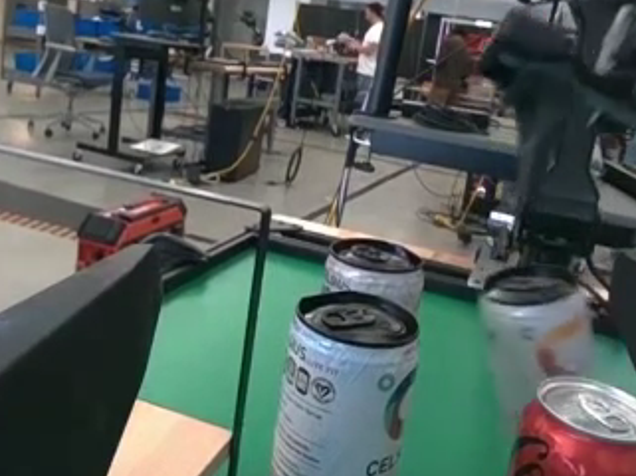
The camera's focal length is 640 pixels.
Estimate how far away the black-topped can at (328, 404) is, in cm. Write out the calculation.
True size ≈ 5.1 cm
Edges: (281, 398), (403, 415)
Apparent size = √((403 − 281)² + (415 − 398)²) = 123 px
Distance = focal length × true size / apparent size = 640 × 5.1 / 123 = 26.5 cm
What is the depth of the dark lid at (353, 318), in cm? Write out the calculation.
True size ≈ 5.2 cm
Edges: (297, 309), (416, 329)
Apparent size = √((416 − 297)² + (329 − 309)²) = 121 px
Distance = focal length × true size / apparent size = 640 × 5.2 / 121 = 27.5 cm
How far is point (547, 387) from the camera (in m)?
0.306
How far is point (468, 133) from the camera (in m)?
1.223
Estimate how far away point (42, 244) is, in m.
3.043
